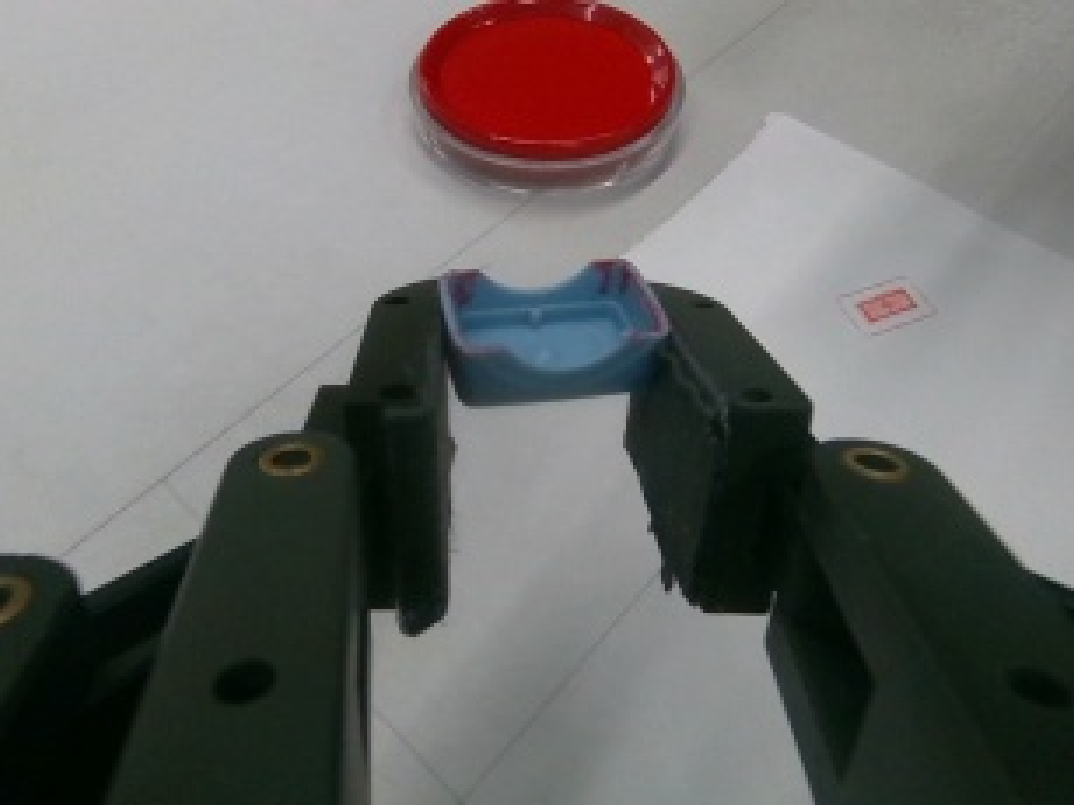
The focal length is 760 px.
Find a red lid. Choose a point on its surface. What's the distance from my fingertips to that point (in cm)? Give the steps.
Where the fingertips would meet: at (523, 387), depth ≈ 10.8 cm
Red lid: at (547, 78), depth ≈ 22.2 cm
Ahead = object depth - fingertip depth = 22.2 - 10.8 = 11.4 cm
Right of the fingertips ≈ 1.2 cm
Down from the fingertips ≈ -9.6 cm
Total distance = √(ahead² + right² + down²) = √(11.4² + 1.2² + (-9.6)²) = 15.0 cm
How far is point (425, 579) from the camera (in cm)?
7.7
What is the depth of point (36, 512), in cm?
16.3
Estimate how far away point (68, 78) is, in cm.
24.5
